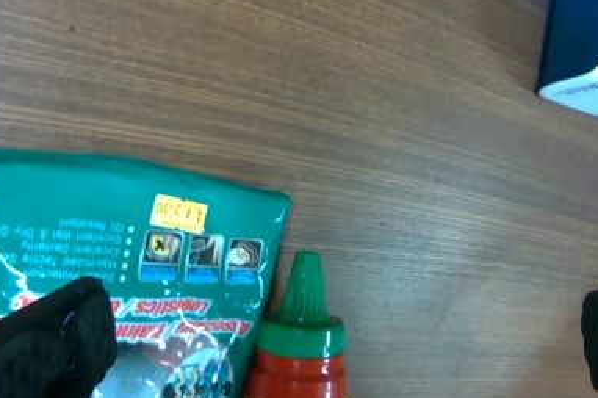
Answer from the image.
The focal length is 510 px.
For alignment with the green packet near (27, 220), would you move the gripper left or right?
left

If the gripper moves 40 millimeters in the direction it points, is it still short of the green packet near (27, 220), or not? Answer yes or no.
yes

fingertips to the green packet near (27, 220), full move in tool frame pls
116 millimeters to the left; 37 millimeters down; 75 millimeters forward

